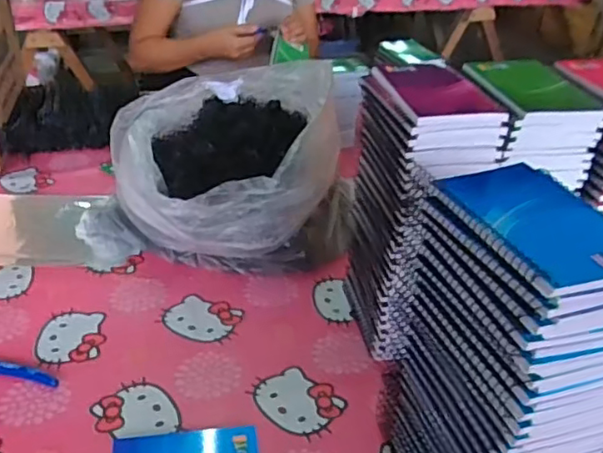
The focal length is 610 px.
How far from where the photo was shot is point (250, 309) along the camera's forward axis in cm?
72.4

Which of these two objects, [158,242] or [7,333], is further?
[158,242]

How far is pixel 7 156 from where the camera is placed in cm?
101.8

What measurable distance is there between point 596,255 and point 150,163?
557 millimetres

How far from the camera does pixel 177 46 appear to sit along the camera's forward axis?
4.459 feet

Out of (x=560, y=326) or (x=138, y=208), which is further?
(x=138, y=208)

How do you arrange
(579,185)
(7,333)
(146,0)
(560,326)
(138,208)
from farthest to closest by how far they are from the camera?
(146,0) > (138,208) > (7,333) > (579,185) > (560,326)

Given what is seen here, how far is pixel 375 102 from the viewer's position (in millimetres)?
591

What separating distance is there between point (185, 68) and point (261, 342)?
87.3 cm

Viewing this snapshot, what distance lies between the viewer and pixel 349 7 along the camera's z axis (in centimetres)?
231.4

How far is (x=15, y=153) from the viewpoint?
3.366 feet

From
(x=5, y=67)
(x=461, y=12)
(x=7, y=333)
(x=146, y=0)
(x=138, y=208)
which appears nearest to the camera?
(x=7, y=333)

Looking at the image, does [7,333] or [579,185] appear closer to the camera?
[579,185]

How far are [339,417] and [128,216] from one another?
38.5 centimetres

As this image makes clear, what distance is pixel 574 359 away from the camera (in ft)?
1.41

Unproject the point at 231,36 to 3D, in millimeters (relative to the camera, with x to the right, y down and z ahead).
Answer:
(-151, -408, 1277)

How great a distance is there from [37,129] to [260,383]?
66.6 centimetres

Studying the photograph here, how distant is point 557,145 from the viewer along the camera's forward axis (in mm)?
591

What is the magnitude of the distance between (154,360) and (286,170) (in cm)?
26.4

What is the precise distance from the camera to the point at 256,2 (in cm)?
136.8

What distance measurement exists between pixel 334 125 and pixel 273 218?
0.534 feet

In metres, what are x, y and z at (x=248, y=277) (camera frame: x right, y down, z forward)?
(-0.069, 0.064, 0.771)

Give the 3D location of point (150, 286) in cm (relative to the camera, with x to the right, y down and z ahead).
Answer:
(-19.0, 7.4, 74.9)
